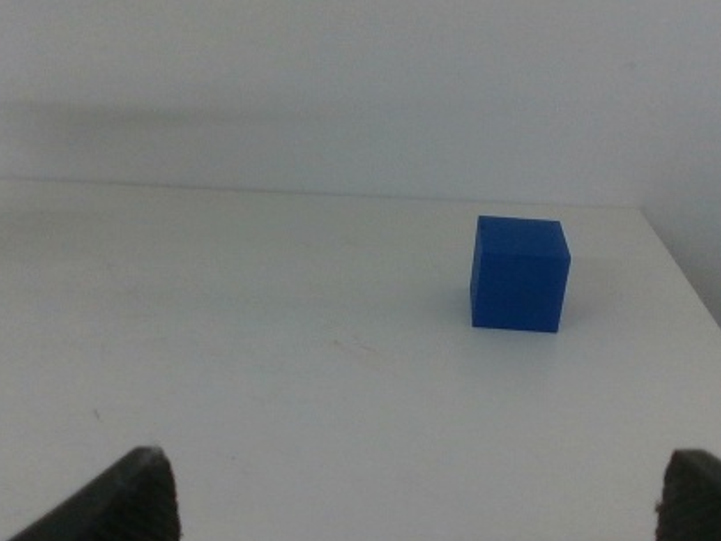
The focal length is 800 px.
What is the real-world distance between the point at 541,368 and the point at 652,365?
0.207 feet

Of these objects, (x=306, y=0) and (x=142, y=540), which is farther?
(x=306, y=0)

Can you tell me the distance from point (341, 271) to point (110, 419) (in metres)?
0.20

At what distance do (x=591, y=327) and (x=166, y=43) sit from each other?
14.66 inches

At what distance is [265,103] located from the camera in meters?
0.62

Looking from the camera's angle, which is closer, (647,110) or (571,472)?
(571,472)

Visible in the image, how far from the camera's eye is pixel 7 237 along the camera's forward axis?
558 millimetres

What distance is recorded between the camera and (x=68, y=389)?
0.40 m

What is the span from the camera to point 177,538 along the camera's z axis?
0.12m

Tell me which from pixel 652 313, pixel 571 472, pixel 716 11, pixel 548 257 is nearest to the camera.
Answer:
pixel 571 472

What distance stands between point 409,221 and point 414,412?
24.2 cm

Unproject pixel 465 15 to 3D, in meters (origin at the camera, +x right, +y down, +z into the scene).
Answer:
(0.077, -0.186, 0.587)

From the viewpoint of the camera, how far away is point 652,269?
1.791ft

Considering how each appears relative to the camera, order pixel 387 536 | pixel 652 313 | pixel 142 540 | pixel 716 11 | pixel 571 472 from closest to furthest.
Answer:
pixel 142 540
pixel 387 536
pixel 571 472
pixel 652 313
pixel 716 11

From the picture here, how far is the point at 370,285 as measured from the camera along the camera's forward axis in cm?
51.4

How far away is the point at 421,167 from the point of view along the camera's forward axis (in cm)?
63.9

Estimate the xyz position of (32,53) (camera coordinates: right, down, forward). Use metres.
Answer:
(-0.247, -0.163, 0.613)

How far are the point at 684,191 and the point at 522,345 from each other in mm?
269

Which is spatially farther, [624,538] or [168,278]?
[168,278]

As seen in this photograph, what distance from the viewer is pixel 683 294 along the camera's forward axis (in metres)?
0.52

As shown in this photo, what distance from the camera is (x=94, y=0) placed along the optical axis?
1.953 ft

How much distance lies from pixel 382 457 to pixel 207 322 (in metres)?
0.15

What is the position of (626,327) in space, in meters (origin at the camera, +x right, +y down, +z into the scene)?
(0.158, 0.034, 0.474)
